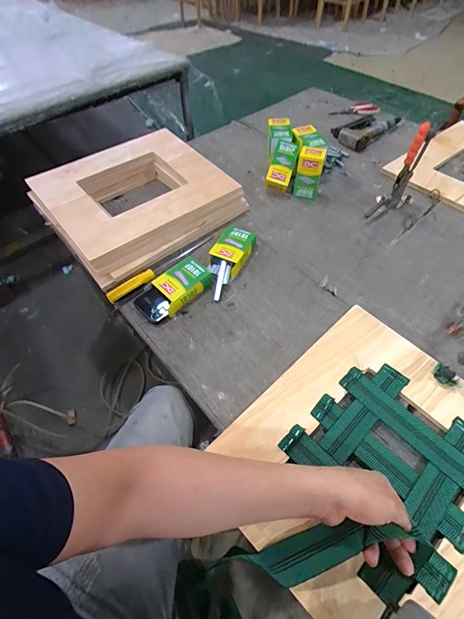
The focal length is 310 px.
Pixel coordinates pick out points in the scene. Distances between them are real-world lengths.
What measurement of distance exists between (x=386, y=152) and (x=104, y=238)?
90.7 centimetres

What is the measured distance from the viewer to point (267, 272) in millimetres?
724

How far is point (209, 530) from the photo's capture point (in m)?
0.348

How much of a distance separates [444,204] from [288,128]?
483 mm

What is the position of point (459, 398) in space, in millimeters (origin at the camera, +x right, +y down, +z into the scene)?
(380, 148, 521)

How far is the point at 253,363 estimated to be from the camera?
0.588 meters

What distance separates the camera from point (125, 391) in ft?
3.571

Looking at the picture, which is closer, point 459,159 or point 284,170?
point 284,170

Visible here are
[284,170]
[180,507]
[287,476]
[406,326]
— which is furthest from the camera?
[284,170]

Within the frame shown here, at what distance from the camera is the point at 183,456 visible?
1.193 feet

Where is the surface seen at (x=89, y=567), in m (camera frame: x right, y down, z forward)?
(-0.182, 0.330, 0.398)

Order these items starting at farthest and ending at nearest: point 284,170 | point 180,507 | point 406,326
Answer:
point 284,170
point 406,326
point 180,507

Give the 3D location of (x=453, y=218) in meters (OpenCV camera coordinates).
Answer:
(0.574, -0.235, 0.805)

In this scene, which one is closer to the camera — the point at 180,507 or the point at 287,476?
the point at 180,507

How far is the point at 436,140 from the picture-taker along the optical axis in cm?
100.0

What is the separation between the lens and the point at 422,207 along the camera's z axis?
0.838 m

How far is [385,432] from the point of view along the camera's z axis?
50.6 centimetres

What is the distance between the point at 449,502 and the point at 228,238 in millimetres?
623

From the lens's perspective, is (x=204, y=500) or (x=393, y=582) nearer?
(x=204, y=500)

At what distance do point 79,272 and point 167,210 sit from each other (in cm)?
92.8

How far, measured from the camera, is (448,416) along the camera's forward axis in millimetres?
506

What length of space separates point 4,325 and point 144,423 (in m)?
1.086

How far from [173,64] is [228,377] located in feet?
4.184
